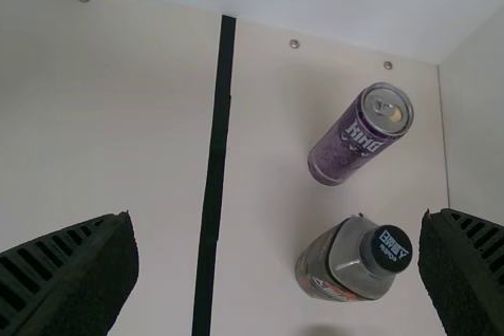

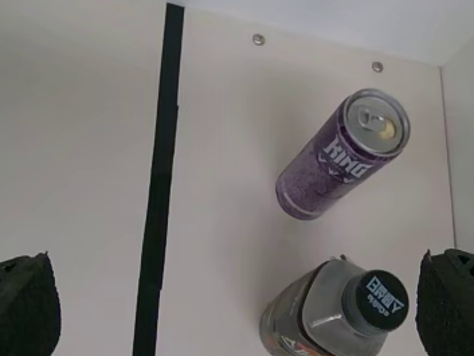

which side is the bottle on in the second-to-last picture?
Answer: right
